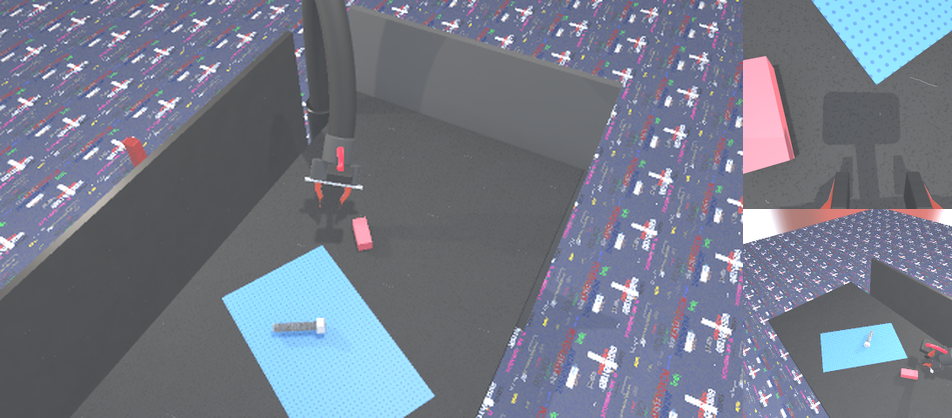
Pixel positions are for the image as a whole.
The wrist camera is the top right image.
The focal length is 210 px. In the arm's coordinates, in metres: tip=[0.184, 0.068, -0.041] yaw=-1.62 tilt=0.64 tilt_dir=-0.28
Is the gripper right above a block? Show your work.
Block: at (754, 114)
Where the gripper would land if lowered straight down: (862, 174)
Offset right in the picture: about -0.078 m
Offset up in the picture: about 0.043 m
Picture right, in the arm's axes = (cos(yaw), sin(yaw)) = (cos(-1.62), sin(-1.62)) = (-0.049, -0.999)
Picture up, in the arm's axes = (-sin(yaw), cos(yaw)) = (0.999, -0.049)
Move = offset right * picture right + offset up * picture up = -0.078 * (-0.049, -0.999) + 0.043 * (0.999, -0.049) = (0.047, 0.076) m
Target = tip + move = (0.184, 0.068) + (0.047, 0.076) = (0.231, 0.144) m
Length of the move = sqrt(0.047^2 + 0.076^2) = 0.089 m
Lined up (within 0.02 m)? 0.089 >= 0.02, so no
